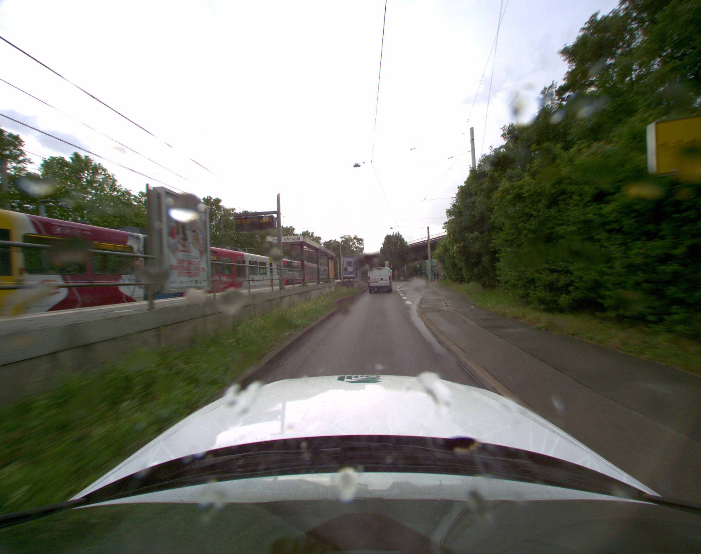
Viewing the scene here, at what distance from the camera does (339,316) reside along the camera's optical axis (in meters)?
10.1

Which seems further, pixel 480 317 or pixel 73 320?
pixel 480 317

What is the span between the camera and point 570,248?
5465 millimetres

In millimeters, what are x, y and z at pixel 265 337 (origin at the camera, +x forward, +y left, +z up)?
(5548, 1902, -1306)

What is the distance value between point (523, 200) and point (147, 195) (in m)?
8.51

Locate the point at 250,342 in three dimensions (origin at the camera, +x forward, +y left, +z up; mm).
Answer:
(5084, 2026, -1283)

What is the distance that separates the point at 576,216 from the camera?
528 centimetres

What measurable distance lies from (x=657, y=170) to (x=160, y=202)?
7004mm

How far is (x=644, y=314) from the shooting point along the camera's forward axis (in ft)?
15.0

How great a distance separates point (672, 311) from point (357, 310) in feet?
30.0

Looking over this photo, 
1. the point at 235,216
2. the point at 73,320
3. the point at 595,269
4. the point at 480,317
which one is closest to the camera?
the point at 73,320

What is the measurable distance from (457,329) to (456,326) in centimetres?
33

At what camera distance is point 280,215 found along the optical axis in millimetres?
10859

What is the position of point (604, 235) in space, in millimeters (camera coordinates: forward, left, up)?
(5446, -5171, 814)

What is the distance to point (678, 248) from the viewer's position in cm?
394

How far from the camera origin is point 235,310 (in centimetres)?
680

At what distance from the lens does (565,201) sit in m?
5.88

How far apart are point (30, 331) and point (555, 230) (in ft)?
28.0

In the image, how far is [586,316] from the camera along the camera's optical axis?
5942 millimetres

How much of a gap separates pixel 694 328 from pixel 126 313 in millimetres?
8839

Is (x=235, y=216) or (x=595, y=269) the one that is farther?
(x=235, y=216)

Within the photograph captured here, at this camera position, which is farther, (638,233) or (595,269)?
(595,269)

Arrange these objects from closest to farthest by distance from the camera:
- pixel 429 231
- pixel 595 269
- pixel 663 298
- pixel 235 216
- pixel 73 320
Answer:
pixel 73 320, pixel 663 298, pixel 595 269, pixel 235 216, pixel 429 231
